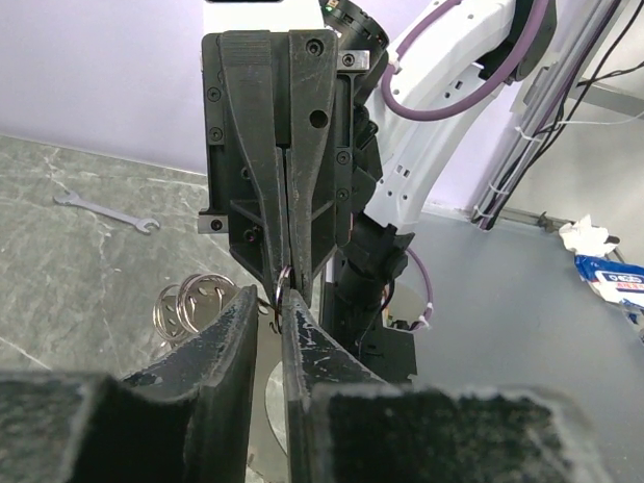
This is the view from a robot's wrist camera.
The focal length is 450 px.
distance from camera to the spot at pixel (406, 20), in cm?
~68.7 cm

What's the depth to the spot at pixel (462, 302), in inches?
~27.3 in

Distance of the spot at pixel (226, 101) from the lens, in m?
~0.184 m

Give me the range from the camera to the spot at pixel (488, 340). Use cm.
~64.8 cm

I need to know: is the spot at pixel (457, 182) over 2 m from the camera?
No

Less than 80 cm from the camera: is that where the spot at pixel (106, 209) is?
Yes

